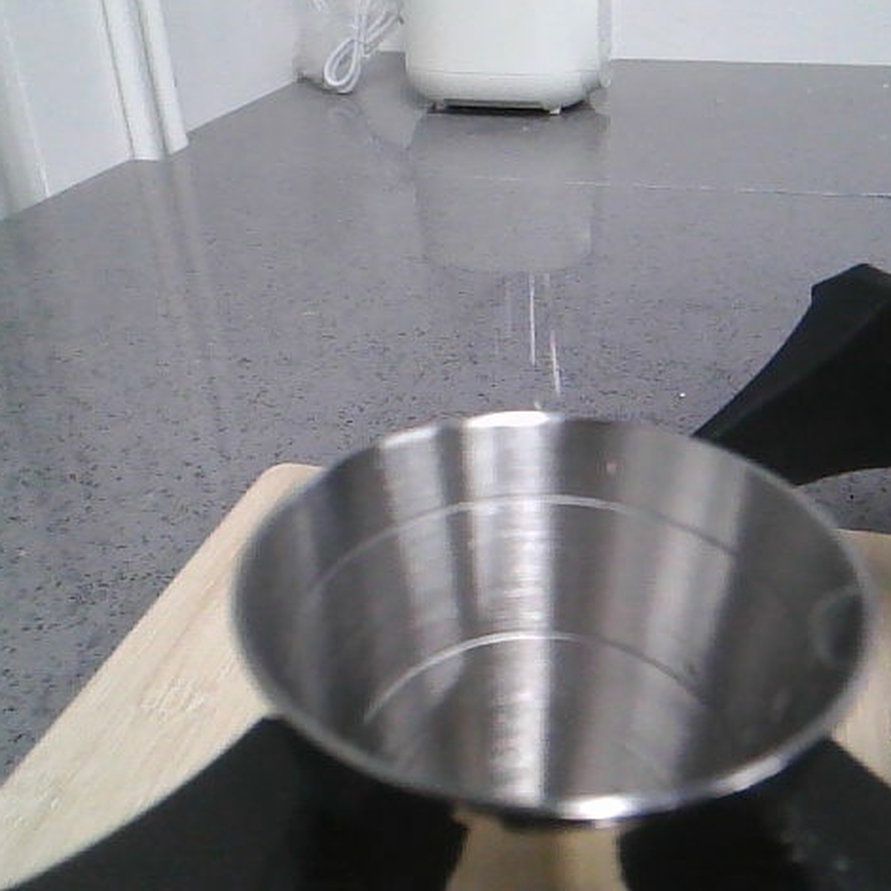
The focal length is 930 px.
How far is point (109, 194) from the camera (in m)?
0.714
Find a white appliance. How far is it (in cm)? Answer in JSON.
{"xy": [486, 42], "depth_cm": 91.1}
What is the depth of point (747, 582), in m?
0.108
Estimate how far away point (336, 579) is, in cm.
10.6
